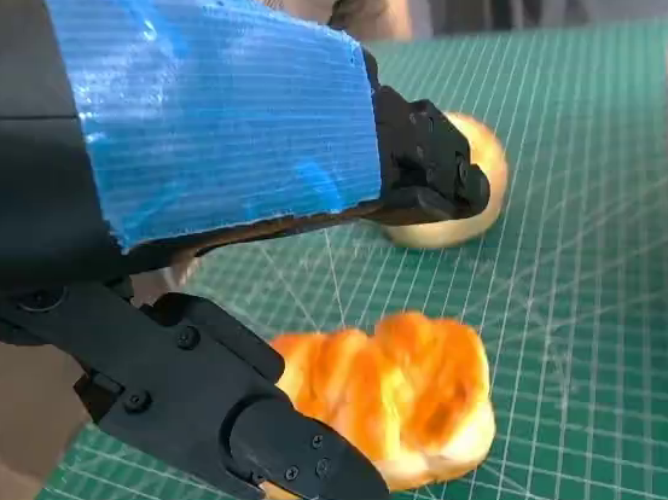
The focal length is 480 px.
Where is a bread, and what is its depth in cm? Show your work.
Location: (402, 389)
Endpoints: (374, 329), (404, 488)
Span in pixels = sqrt((404 - 374)**2 + (488 - 329)**2) = 162 px
Real span ~ 5.8 cm
Distance = focal length * real span / span in pixels = 480 * 5.8 / 162 = 17.2 cm
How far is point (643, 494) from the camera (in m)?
0.16
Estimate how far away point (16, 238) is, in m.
0.05
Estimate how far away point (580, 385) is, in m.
0.19
